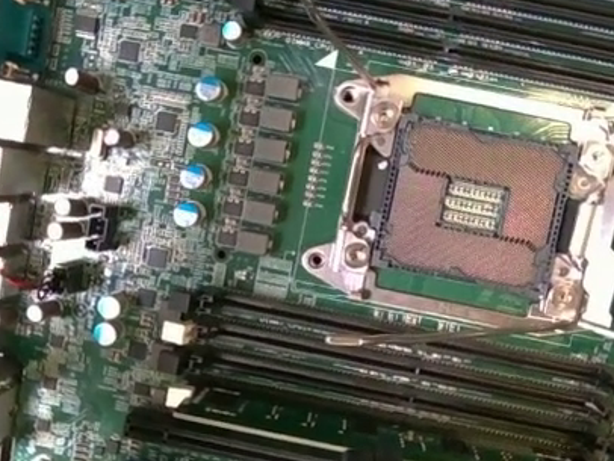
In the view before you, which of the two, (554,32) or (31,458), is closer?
(554,32)

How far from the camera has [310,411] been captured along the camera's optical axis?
0.196 metres

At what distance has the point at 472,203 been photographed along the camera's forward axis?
0.197 m

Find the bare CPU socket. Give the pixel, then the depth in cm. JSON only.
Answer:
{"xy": [481, 203], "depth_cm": 19.7}

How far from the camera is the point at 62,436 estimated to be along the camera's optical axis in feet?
0.704

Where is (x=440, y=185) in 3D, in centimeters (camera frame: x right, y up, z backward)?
(4.4, 1.5, -19.6)

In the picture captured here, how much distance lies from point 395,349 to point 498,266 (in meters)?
0.045

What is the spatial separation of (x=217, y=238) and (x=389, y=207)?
0.195 ft

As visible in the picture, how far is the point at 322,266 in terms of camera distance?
202 mm

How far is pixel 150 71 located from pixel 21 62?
0.139ft

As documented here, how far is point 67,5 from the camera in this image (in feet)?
0.673

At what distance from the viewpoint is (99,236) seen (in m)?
0.200

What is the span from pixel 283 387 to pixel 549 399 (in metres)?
0.090

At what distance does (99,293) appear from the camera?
0.210m

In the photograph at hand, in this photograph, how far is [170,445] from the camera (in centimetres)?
20.2

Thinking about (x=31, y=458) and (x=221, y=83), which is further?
(x=31, y=458)

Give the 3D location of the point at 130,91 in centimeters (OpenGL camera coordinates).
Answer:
(-6.0, 4.7, -20.5)
